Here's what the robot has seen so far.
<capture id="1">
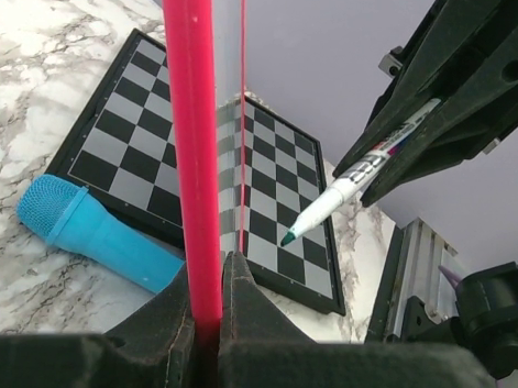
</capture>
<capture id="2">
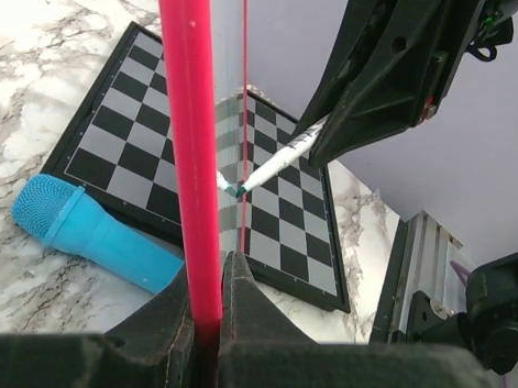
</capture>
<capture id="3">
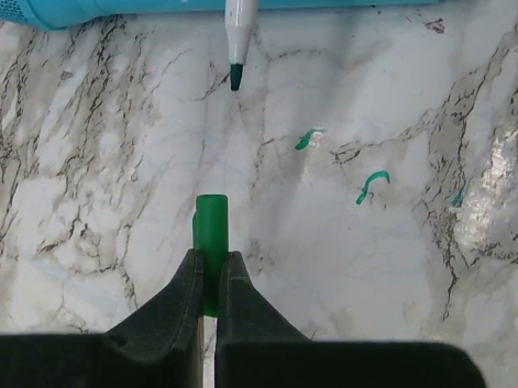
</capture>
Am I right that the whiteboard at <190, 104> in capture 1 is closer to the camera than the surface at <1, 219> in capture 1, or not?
Yes.
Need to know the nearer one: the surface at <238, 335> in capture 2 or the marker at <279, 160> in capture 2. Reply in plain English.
The closer one is the surface at <238, 335> in capture 2.
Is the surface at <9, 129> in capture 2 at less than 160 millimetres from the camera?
No.
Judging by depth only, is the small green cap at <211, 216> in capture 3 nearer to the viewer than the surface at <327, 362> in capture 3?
No.
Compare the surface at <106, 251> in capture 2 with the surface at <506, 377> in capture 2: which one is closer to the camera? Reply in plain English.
I'd say the surface at <106, 251> in capture 2.
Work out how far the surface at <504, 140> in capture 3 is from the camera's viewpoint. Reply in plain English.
The surface at <504, 140> in capture 3 sits about 186 millimetres away.
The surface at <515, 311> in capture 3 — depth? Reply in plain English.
Somewhere near 176 millimetres.
